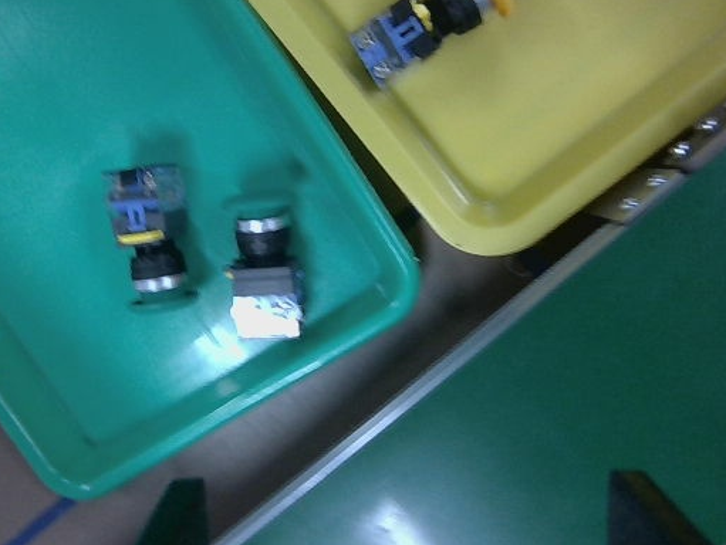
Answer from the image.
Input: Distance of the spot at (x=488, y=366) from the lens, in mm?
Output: 307 millimetres
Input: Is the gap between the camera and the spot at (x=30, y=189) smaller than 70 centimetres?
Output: yes
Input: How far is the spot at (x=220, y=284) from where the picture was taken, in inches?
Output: 15.0 inches
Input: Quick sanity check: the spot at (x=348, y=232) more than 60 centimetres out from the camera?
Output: no
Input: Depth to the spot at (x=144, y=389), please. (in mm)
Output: 396 millimetres
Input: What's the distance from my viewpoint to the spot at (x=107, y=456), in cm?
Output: 39.5 centimetres
